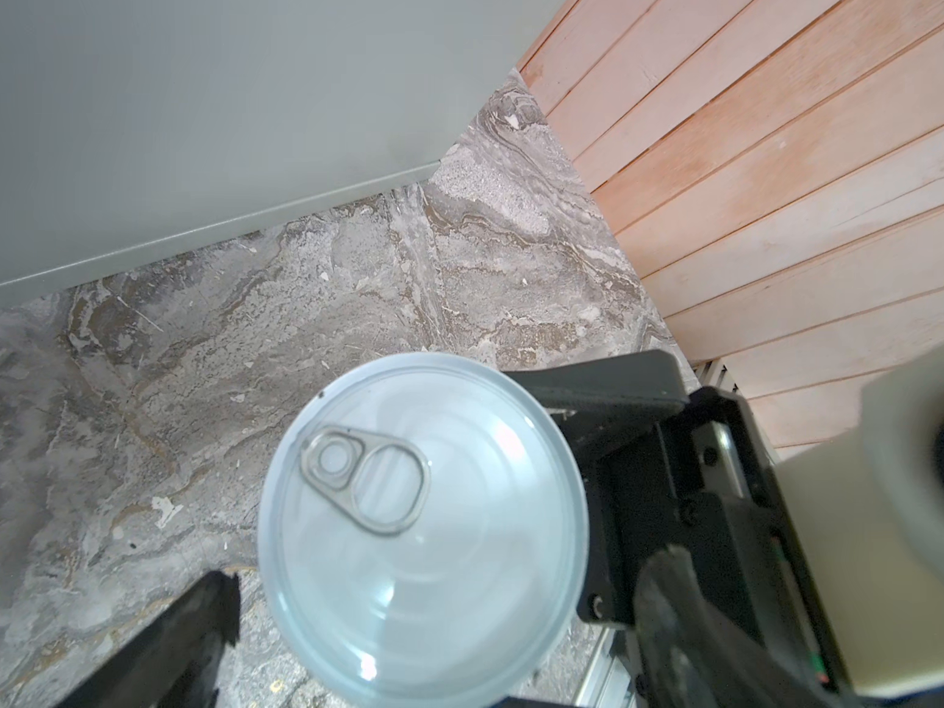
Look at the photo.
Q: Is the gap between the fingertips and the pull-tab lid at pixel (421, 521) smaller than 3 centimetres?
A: Yep.
